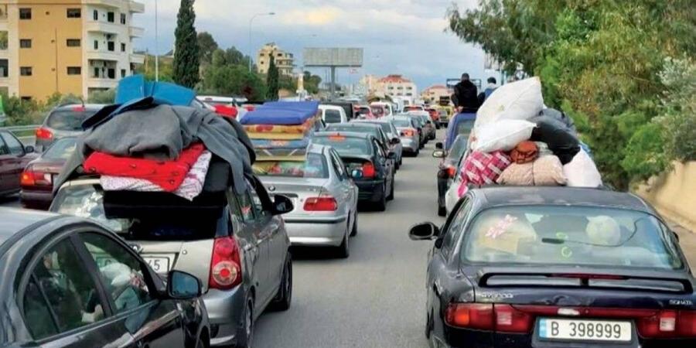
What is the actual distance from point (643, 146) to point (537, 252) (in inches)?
548

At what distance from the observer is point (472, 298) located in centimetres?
612

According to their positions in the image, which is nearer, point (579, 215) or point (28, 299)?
point (28, 299)

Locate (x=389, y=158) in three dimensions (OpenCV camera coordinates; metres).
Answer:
(0.85, -0.32, 22.06)

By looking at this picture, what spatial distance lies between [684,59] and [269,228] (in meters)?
8.57

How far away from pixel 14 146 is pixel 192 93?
11.6 metres

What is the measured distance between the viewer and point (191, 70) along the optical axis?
71188 mm

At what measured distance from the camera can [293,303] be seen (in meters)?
11.0

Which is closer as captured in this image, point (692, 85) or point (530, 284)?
point (530, 284)

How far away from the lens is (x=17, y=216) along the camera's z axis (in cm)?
455

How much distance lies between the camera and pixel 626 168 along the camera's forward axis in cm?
2058

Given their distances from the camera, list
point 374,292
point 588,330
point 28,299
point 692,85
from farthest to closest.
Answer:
point 692,85, point 374,292, point 588,330, point 28,299

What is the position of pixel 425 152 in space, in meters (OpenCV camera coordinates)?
(3.38, -0.92, 46.81)

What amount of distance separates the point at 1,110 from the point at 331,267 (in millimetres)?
42476

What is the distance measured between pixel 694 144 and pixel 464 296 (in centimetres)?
1276

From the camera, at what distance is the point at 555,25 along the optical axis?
3166 centimetres

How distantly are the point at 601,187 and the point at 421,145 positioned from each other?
42622mm

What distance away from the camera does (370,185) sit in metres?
19.8

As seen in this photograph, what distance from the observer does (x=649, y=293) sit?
19.8 feet

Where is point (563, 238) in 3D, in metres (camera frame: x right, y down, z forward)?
(1.36, 0.41, 6.80)

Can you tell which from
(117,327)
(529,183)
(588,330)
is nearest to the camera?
(117,327)

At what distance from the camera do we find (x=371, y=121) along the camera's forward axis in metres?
33.9

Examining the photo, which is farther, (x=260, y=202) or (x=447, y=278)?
(x=260, y=202)
